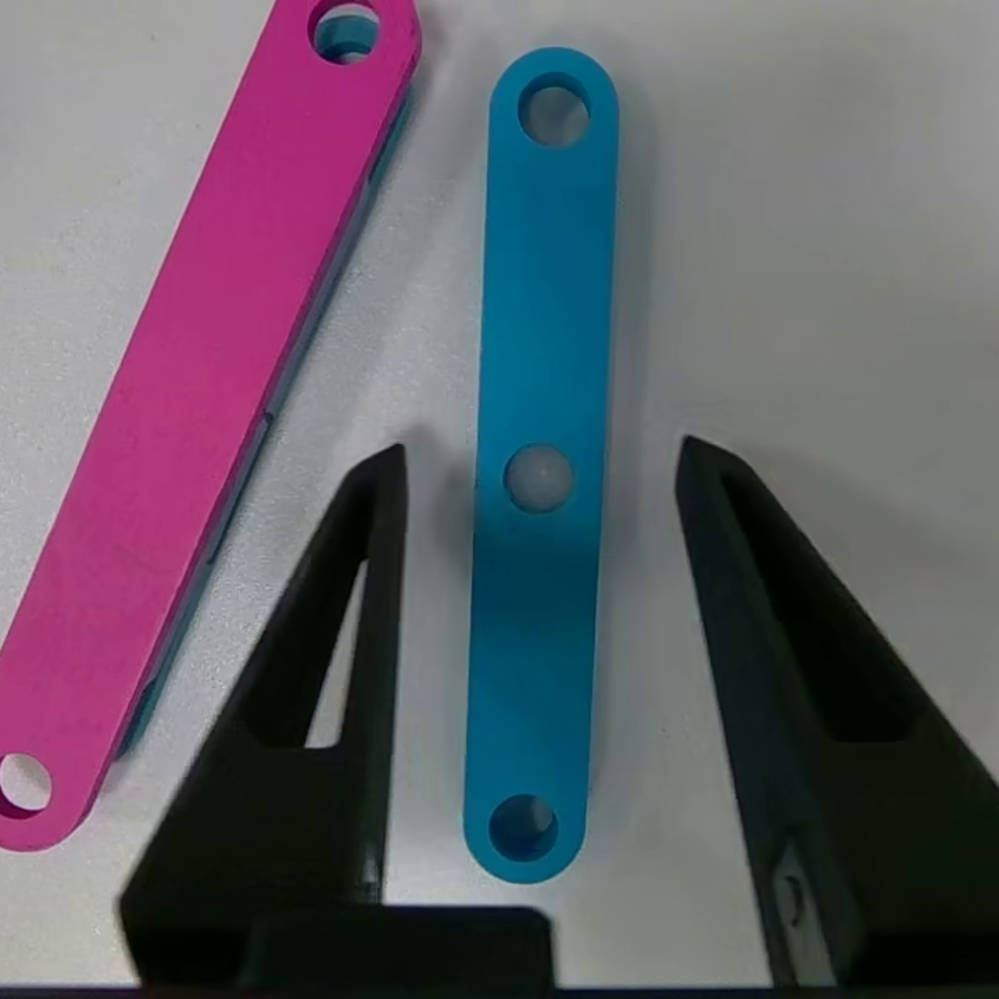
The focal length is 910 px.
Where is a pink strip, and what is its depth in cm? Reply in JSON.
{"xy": [188, 418], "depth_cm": 12.0}
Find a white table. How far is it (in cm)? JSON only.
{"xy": [967, 347], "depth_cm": 13.1}
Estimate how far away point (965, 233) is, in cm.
13.0
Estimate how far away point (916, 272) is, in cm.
13.0
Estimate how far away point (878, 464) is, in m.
0.132
